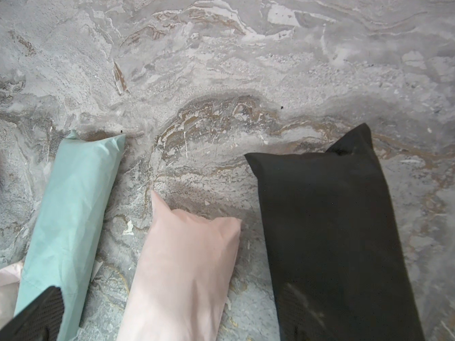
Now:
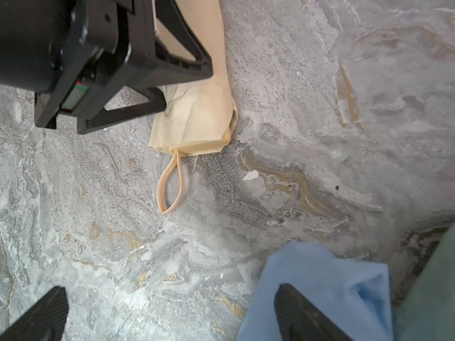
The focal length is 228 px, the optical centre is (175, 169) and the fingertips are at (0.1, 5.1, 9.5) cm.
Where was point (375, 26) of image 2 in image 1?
[128, 34]
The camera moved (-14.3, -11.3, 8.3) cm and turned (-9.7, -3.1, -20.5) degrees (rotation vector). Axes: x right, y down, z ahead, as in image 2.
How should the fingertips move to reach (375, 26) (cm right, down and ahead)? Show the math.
Match in image 1: (128, 34)
Lens distortion: small
Without the rotation = (128, 34) rotated by (9.7, 3.1, 20.5) degrees = (199, -30)
Parallax in x = 199 − 375 = -176 px
Pixels from centre = 199 − 175 = 24 px
Depth = (focal length × move right − pixels from centre × move ahead) ÷ parallax = (228 × (-14.3) − 24 × 8.3) ÷ (-176) = (-3260.4 − 199.2) ÷ (-176) = -3459.6 ÷ (-176) = 19.7 cm
Right of the camera ≈ 17.4 cm
Down from the camera ≈ -11.6 cm
Offset = (right, down, depth) − fingertips = (17.4, -11.6, 19.7) − (0.1, 5.1, 9.5) = (17.3, -16.7, 10.2) cm
Between the fingers? no
